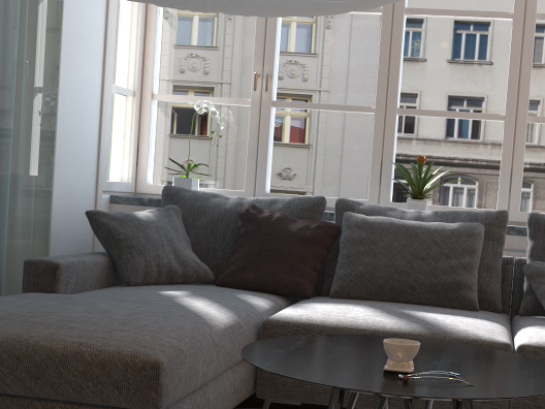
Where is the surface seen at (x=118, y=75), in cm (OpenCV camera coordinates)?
(-612, -511, 3751)

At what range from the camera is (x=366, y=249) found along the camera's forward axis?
4.06 meters

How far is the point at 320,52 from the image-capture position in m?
62.2

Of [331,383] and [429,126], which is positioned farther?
[429,126]

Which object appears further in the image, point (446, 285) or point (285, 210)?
point (285, 210)

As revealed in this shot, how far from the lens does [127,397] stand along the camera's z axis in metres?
2.53

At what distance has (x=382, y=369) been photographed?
2194 millimetres

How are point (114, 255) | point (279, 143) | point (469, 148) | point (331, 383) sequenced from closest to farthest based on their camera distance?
point (331, 383) < point (114, 255) < point (469, 148) < point (279, 143)

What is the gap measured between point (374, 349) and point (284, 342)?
9.8 inches

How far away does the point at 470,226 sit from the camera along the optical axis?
4.07 metres

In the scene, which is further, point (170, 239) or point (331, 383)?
point (170, 239)

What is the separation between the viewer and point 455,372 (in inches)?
87.0

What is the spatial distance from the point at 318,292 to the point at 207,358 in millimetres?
1540

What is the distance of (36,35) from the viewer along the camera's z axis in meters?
4.08

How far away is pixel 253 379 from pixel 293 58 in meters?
60.3

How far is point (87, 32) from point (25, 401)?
7.75ft

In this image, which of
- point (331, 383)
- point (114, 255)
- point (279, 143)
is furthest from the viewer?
point (279, 143)

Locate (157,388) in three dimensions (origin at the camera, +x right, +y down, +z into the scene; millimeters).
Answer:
(-315, 507, 2522)

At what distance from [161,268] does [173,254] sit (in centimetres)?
12

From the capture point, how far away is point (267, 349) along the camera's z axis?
2.38m

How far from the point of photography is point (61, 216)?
14.4 feet

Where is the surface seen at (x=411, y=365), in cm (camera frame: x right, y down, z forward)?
(34, 39, 218)

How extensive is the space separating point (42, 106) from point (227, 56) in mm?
61089
